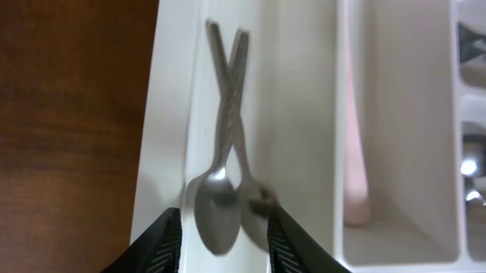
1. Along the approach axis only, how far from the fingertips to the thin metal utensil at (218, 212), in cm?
About 3.9 cm along the axis.
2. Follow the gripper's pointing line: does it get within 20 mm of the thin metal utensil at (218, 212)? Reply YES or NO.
NO
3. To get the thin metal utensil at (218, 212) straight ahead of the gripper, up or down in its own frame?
Move the gripper down.
